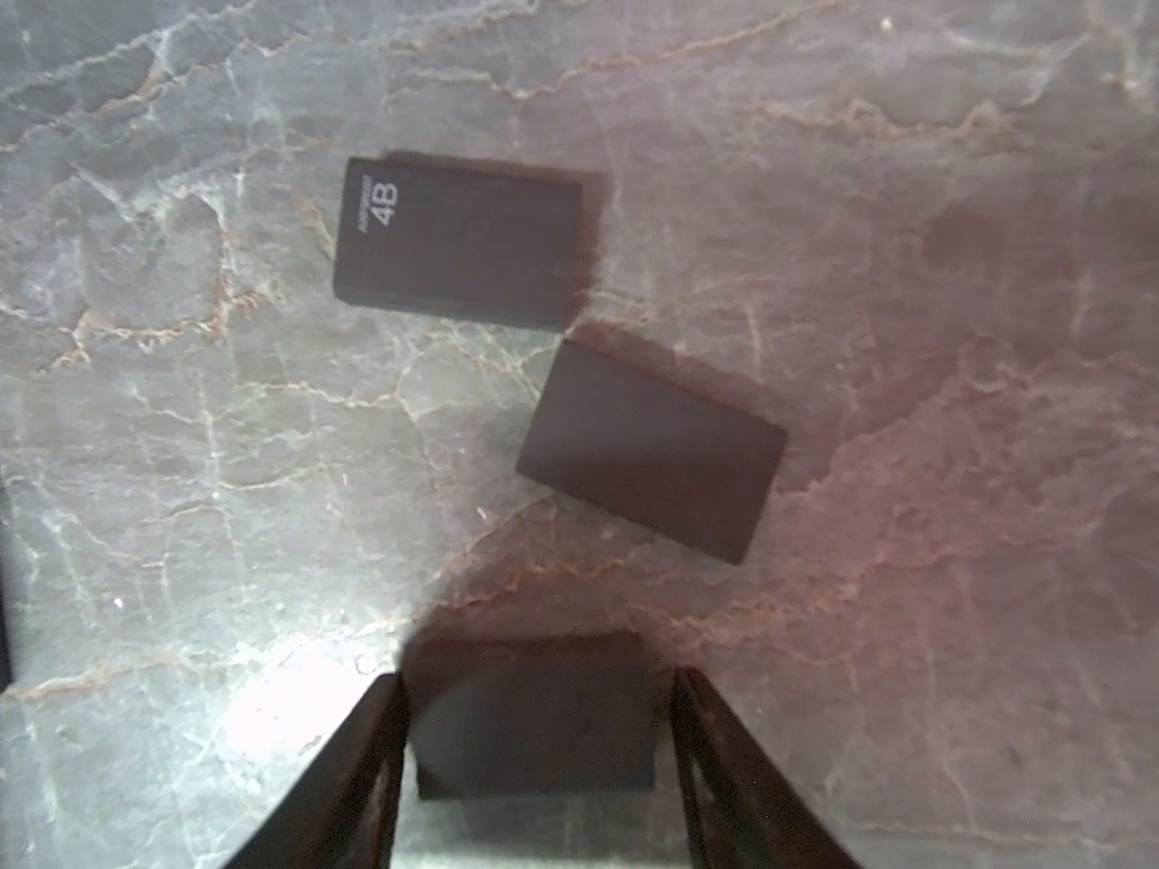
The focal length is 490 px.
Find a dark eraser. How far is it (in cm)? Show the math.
Pixel: (458, 242)
Edges: (339, 228), (576, 257)
Apparent size = sqrt((576 - 339)^2 + (257 - 228)^2) = 239 px
Real size ≈ 4.4 cm
Distance = focal length * real size / apparent size = 490 * 4.4 / 239 = 9.0 cm
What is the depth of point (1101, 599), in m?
0.094
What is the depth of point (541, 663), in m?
0.089
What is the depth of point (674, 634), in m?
0.098
